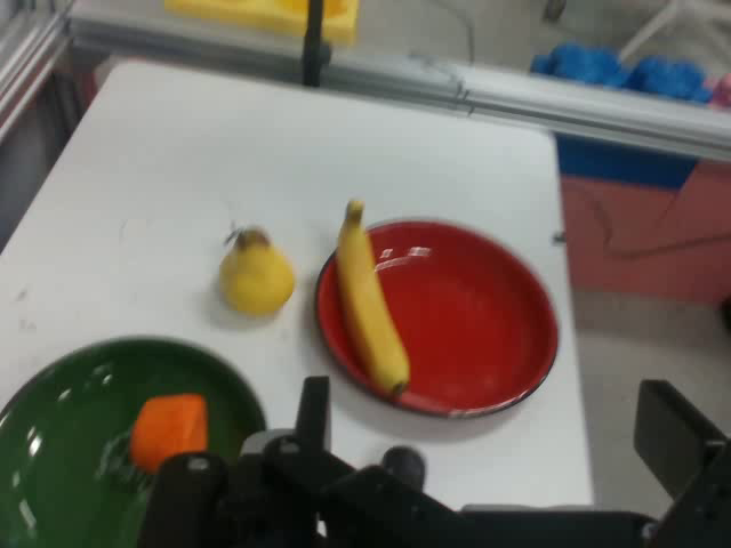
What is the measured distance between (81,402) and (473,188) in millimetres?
501

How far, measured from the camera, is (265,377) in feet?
2.14

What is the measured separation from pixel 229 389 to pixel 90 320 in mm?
165

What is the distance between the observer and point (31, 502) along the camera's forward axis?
0.55 m

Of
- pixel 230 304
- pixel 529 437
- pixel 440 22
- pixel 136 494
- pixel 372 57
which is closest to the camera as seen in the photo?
pixel 136 494

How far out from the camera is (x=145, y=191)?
2.579 ft

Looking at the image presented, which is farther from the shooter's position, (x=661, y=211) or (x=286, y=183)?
(x=661, y=211)

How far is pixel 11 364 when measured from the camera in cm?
63.1

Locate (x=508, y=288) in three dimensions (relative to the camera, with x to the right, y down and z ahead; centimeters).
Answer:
(15.0, 1.6, 72.5)

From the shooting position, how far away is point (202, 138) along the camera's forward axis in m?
0.85

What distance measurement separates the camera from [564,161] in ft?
4.68

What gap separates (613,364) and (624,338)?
9.3cm

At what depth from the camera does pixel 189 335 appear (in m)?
0.67

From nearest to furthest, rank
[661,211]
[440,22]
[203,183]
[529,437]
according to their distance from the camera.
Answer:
[529,437]
[203,183]
[661,211]
[440,22]

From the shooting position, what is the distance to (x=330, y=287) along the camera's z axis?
2.246 ft

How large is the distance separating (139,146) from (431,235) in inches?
14.49

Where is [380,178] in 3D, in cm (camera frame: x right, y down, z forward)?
(1.8, -11.6, 84.4)

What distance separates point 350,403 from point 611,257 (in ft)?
4.06

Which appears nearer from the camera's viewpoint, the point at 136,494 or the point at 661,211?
the point at 136,494

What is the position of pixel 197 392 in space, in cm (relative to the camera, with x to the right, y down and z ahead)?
(-15.2, 10.7, 62.3)

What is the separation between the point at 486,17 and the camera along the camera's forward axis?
2729mm

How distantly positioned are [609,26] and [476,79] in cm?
213.7

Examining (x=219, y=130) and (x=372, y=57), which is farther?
(x=372, y=57)
